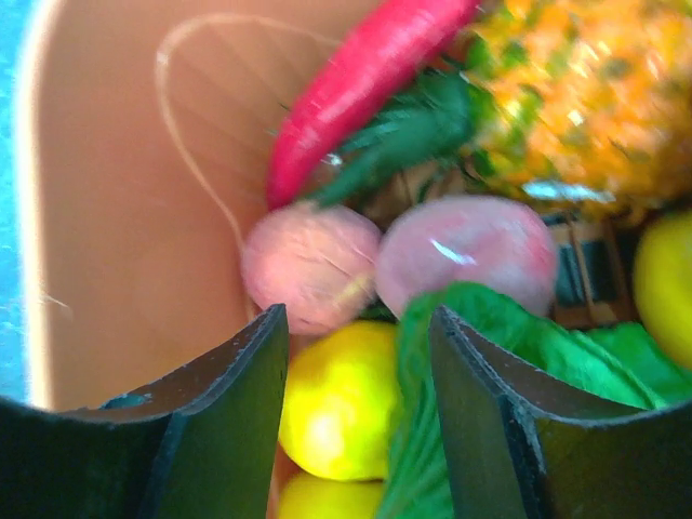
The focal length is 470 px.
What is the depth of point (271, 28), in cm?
19.8
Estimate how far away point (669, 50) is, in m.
0.140
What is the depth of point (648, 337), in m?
0.175
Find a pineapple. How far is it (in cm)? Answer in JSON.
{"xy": [576, 105], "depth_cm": 15.2}
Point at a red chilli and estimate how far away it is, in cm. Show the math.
Location: (411, 27)
Endpoints: (330, 59), (379, 108)
Apparent size = √((379 - 330)² + (108 - 59)²) = 69 px
Physical size ≈ 2.8 cm
Distance = focal length × physical size / apparent size = 470 × 2.8 / 69 = 19.1 cm
